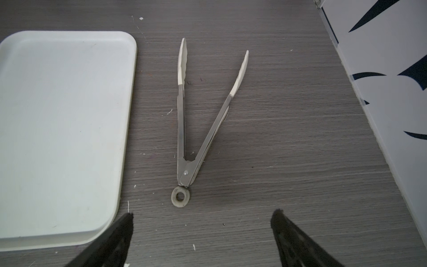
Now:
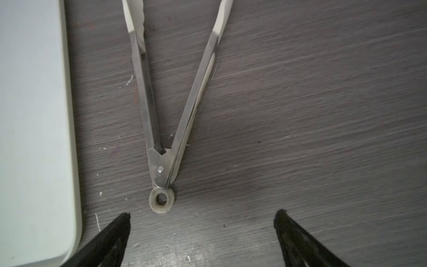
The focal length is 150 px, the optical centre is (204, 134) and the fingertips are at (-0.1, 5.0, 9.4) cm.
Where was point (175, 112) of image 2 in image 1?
[197, 137]
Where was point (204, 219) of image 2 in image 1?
[209, 217]
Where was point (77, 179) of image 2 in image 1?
[122, 172]
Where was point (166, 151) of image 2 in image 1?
[192, 161]
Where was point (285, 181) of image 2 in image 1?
[268, 197]
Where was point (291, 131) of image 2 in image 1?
[274, 163]
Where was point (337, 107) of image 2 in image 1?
[303, 152]
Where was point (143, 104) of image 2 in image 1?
[180, 128]
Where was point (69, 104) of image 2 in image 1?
[128, 119]
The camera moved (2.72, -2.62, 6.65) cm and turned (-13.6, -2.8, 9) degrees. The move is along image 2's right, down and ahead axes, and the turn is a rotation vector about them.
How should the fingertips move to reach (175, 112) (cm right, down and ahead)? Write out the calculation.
Same point in image 1: (197, 137)
Lens distortion: small
With the camera's turn undone = (197, 137) rotated by (13.6, 2.8, -9) degrees = (202, 102)
Shift in x = 202 - 175 = 27 px
Pixels from centre = 202 - 204 = -2 px
Depth = (focal length * move right - pixels from centre * move ahead) / shift = (150 * 2.72 - (-2) * 6.65) / 27 = (408 - (-13.3)) / 27 = 421.3 / 27 = 15.6 cm
Right of the camera = (x - centre x) * depth / focal length = (175 - 204) * 15.6 / 150 = -3.0 cm
Down from the camera = (y - centre y) * depth / focal length = (112 - 134) * 15.6 / 150 = -2.3 cm
From the fingertips = (right, down, depth) - fingertips = (-3.0, -2.3, 15.6) - (-0.1, 5.0, 9.4) = (-2.9, -7.3, 6.2) cm
Between the fingers? no
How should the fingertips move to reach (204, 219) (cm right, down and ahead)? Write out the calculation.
Same point in image 1: (209, 217)
Lens distortion: small
With the camera's turn undone = (209, 217) rotated by (13.6, 2.8, -9) degrees = (225, 173)
Shift in y = 173 - 219 = -46 px
Pixels from centre = 173 - 134 = 39 px
Depth = (focal length * move down - pixels from centre * move ahead) / shift = (150 * (-2.62) - 39 * 6.65) / (-46) = (-393 - 259.35) / (-46) = -652.35 / (-46) = 14.2 cm
Right of the camera ≈ 0.1 cm
Down from the camera ≈ 7.5 cm
From the fingertips = (right, down, depth) - fingertips = (0.1, 7.5, 14.2) - (-0.1, 5.0, 9.4) = (0.2, 2.5, 4.8) cm
Between the fingers? no
